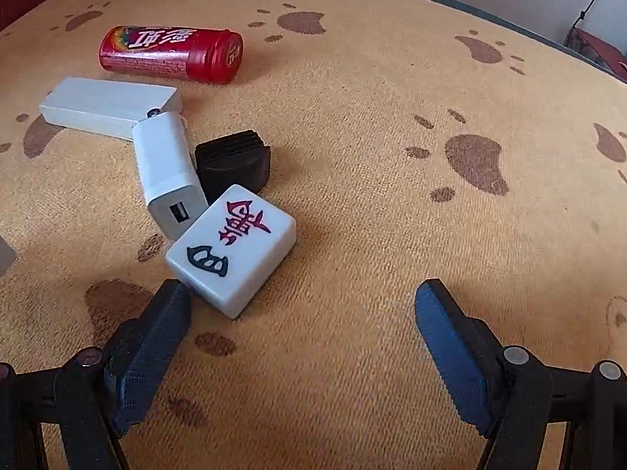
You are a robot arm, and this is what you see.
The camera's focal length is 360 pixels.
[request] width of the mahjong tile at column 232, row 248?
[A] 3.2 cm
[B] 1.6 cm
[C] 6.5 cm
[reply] [A]
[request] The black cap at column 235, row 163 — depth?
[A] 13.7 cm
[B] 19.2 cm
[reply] [A]
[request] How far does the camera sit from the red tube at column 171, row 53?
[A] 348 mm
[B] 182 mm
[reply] [B]
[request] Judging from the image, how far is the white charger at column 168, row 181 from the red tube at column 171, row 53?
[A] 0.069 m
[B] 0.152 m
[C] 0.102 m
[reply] [C]
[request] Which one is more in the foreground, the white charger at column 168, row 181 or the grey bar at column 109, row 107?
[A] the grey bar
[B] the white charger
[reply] [B]
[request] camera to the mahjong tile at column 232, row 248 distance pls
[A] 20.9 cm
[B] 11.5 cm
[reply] [B]
